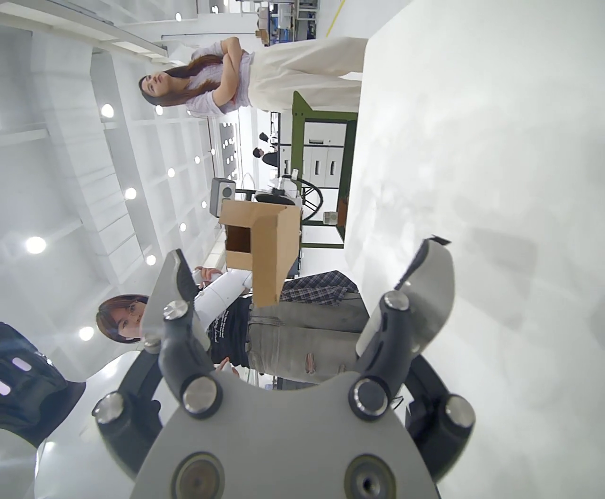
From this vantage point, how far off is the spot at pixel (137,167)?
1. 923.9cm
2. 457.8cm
2.
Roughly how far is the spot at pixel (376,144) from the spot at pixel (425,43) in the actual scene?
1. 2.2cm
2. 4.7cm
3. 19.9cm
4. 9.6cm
3.
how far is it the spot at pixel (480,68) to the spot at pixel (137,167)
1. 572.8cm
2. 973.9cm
1.
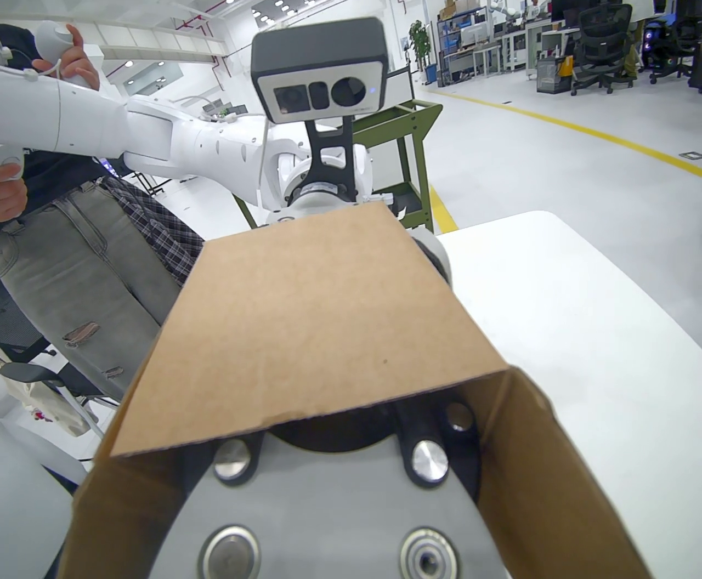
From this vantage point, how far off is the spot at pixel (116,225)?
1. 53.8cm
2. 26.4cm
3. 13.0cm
1.
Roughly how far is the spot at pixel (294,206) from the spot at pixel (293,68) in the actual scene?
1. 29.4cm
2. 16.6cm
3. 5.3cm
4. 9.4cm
4.
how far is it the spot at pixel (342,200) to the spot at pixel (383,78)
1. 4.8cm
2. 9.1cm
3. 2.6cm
2.
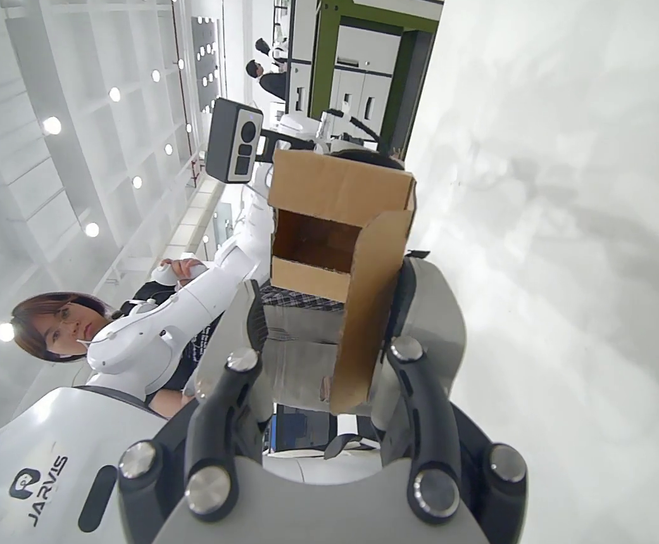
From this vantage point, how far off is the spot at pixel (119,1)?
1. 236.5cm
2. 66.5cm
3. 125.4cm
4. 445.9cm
4.
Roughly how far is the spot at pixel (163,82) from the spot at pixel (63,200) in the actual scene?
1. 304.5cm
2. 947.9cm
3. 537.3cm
1.
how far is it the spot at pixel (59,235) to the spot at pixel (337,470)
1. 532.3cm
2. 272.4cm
1.
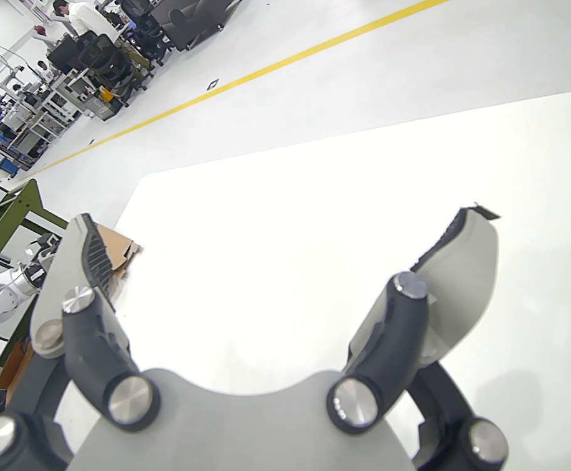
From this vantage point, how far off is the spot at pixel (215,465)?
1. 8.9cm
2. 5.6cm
2.
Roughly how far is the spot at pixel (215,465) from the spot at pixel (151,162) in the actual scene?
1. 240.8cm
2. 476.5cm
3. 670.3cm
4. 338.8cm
1.
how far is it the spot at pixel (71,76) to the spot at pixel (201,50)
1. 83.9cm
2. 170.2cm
2.
